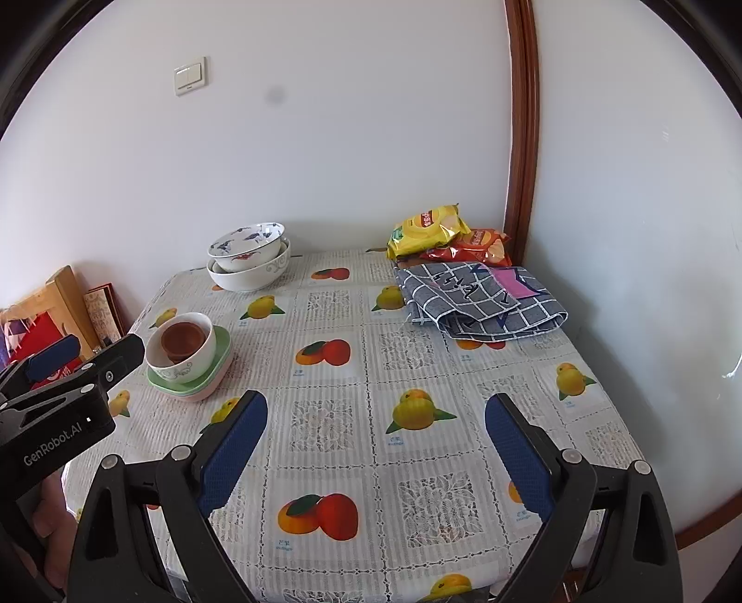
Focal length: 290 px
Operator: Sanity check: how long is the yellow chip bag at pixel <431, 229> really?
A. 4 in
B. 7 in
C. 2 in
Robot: B. 7 in
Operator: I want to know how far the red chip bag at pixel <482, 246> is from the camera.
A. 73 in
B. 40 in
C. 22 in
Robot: C. 22 in
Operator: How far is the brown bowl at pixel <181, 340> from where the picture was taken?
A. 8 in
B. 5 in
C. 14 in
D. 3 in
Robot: C. 14 in
